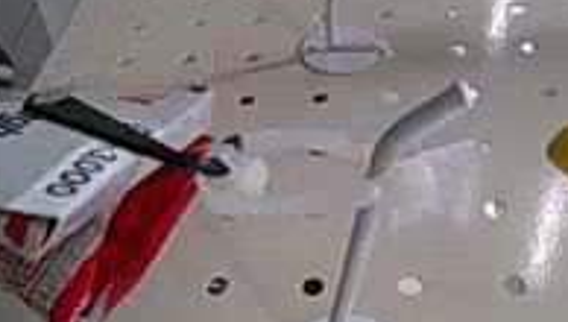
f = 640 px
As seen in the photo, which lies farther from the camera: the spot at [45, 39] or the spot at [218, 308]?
The spot at [45, 39].
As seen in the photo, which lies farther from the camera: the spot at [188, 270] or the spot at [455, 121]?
The spot at [455, 121].
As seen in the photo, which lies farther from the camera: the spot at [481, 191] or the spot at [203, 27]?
The spot at [203, 27].
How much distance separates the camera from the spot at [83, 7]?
32.0 cm.
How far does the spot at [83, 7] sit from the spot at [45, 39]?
58.8 cm.
